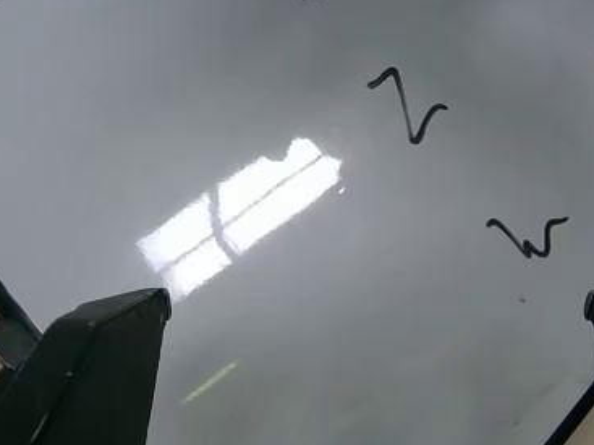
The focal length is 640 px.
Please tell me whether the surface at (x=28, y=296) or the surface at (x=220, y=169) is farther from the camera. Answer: the surface at (x=220, y=169)
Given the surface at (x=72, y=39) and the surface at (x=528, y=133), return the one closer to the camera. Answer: the surface at (x=72, y=39)
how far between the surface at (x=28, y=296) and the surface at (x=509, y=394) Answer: about 5.2 inches
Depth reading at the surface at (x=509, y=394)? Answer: about 7.1 inches
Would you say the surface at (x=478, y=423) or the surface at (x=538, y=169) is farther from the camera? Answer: the surface at (x=538, y=169)
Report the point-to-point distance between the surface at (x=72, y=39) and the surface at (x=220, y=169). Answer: about 2.0 inches
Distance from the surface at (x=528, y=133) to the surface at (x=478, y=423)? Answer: about 4.0 inches
